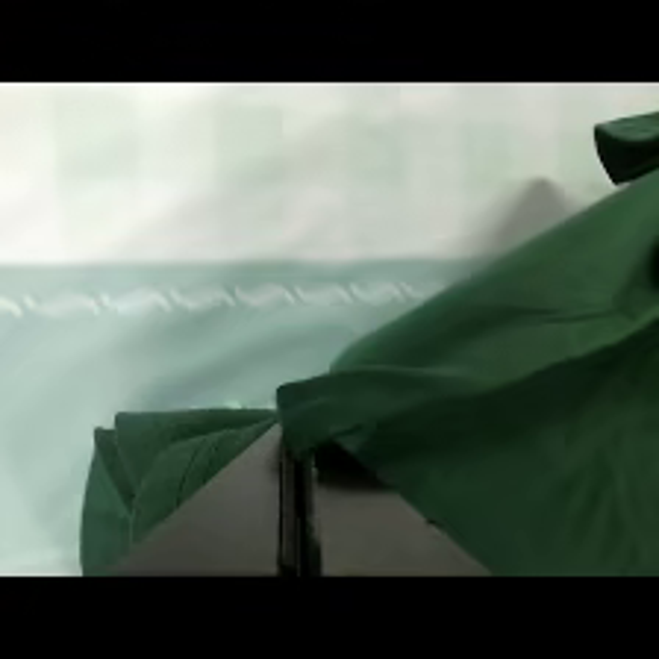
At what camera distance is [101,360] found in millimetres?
339

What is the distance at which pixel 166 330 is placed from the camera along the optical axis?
1.154ft

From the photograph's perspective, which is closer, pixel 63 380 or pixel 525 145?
pixel 63 380

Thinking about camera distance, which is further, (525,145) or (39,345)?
(525,145)

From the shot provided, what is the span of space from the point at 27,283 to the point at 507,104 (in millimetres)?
302

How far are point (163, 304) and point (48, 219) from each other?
0.066 m

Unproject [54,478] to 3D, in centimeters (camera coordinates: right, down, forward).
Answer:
(-11.8, 6.4, 33.0)

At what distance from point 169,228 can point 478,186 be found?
19.4 cm

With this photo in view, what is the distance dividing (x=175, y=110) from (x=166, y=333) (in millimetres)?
112

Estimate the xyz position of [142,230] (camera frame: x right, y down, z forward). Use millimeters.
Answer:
(-80, -54, 346)

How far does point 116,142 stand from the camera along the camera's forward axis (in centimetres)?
34.1

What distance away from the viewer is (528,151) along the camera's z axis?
0.446 meters

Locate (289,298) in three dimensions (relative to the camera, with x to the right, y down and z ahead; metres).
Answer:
(-0.009, -0.023, 0.380)

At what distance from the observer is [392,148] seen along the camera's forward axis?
1.330 feet

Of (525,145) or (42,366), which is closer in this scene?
(42,366)

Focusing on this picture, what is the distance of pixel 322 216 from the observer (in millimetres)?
387

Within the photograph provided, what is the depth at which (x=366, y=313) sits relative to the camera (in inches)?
15.74

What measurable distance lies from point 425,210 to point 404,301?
0.182ft

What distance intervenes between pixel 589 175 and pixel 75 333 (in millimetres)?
342

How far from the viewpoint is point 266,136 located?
37.3 centimetres

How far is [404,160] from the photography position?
0.409 meters
